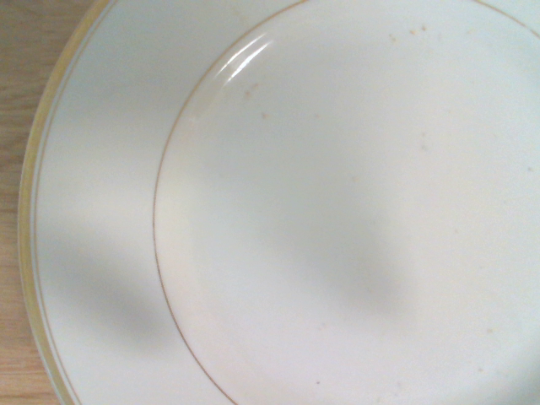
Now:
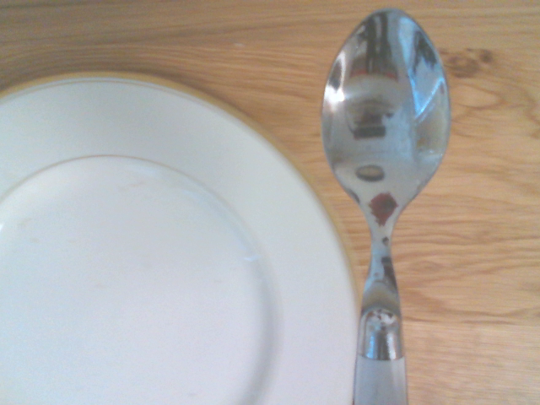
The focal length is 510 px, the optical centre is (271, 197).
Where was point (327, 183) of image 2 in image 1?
out of view
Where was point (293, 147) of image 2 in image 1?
out of view
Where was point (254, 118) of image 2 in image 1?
out of view
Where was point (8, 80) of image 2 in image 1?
out of view
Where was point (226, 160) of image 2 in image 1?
out of view
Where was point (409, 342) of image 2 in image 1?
out of view
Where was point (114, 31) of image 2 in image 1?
out of view
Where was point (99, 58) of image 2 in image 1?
out of view
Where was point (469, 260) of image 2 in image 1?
out of view
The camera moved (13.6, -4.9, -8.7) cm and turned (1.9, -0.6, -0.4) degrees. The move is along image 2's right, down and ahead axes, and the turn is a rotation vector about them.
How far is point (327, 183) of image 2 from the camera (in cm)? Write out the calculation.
Same point in image 1: out of view, so can't triangulate
Estimated depth ≈ 27.2 cm
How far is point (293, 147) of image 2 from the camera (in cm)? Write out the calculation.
Same point in image 1: out of view, so can't triangulate
Estimated depth ≈ 27.4 cm
